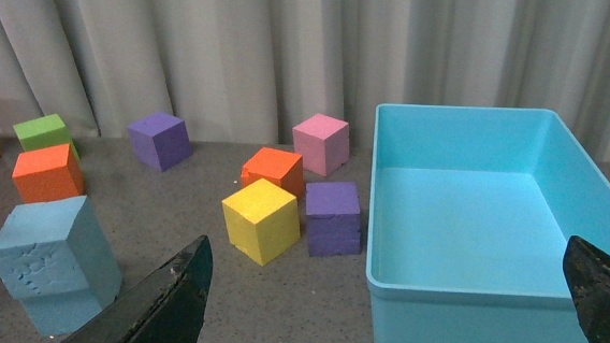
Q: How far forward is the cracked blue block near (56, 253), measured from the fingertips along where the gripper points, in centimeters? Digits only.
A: 18.3
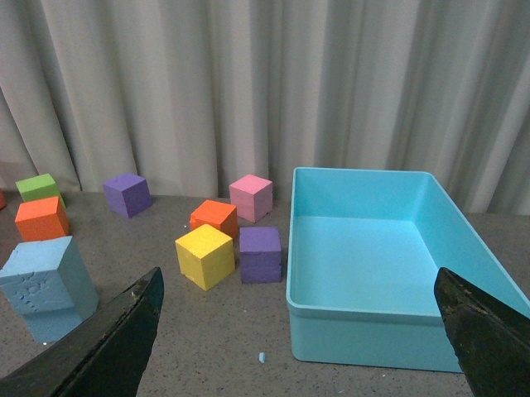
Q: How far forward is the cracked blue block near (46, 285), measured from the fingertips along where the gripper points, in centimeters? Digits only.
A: 18.5
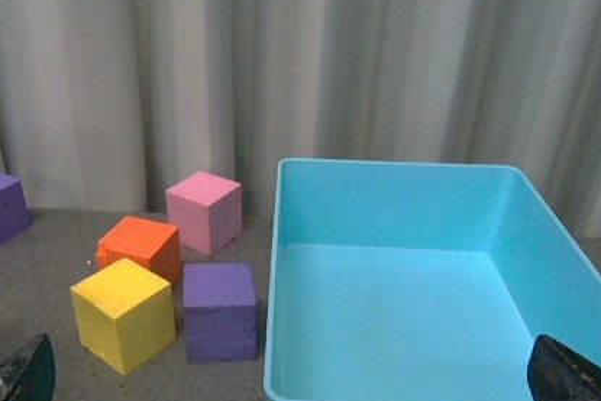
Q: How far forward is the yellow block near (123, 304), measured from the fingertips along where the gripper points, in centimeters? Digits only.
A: 28.2
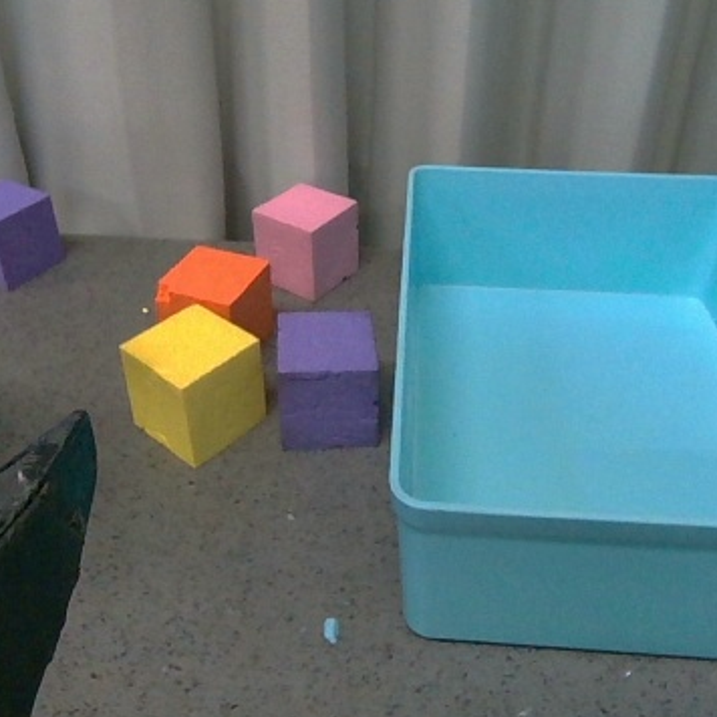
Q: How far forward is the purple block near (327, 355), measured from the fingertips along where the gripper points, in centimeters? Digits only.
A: 29.7
